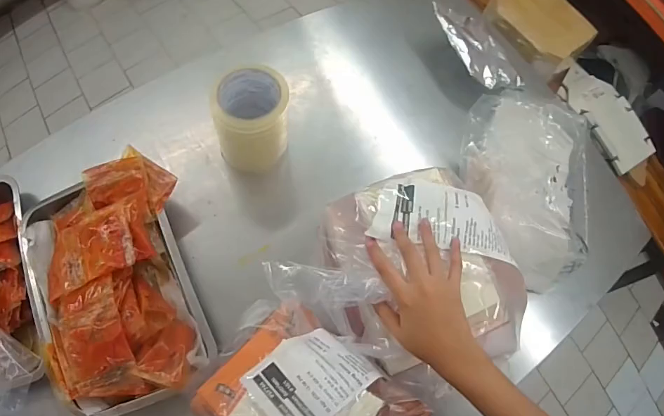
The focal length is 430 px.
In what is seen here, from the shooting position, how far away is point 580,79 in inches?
50.67

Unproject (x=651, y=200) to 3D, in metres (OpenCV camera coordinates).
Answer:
(1.092, -0.031, 1.182)

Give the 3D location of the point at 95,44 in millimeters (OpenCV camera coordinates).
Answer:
(-1075, -761, 1677)

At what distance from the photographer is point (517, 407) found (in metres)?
0.35

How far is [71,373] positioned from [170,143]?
1.195 feet

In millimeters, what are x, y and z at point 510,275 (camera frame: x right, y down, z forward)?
(220, 82, 496)

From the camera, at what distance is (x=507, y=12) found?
1099mm

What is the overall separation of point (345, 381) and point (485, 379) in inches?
5.24

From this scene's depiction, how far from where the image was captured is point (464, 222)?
485 mm

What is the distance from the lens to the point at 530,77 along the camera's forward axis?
763 millimetres

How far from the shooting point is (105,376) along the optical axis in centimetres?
43.3

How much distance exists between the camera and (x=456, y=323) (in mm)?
393

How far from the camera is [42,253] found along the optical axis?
499 mm

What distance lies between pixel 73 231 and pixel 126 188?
0.10 m

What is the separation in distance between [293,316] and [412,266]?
0.13 metres

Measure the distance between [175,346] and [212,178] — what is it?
0.24 m

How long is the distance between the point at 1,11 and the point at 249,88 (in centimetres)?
215.1

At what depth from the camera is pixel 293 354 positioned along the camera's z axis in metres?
0.37
